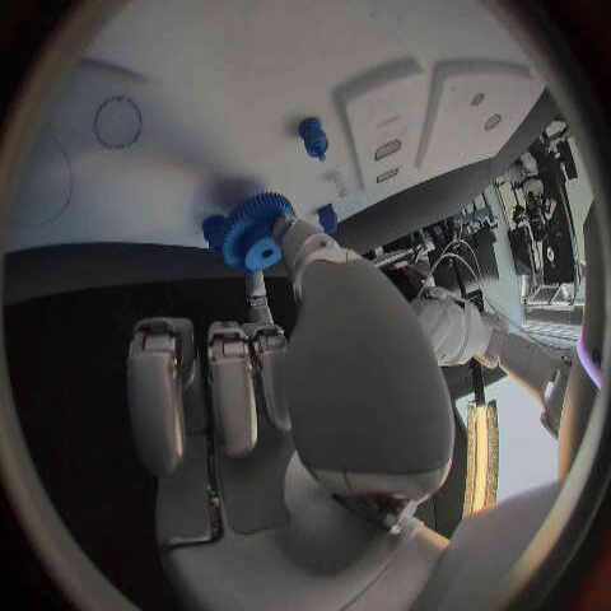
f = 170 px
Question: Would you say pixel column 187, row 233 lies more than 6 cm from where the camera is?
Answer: yes

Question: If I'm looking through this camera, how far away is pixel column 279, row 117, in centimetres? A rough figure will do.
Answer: About 7 cm.

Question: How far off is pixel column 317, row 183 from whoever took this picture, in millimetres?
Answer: The depth is 145 mm.

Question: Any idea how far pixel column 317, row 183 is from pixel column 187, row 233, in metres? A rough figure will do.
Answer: I'd say 0.12 m.

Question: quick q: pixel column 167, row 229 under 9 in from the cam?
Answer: yes

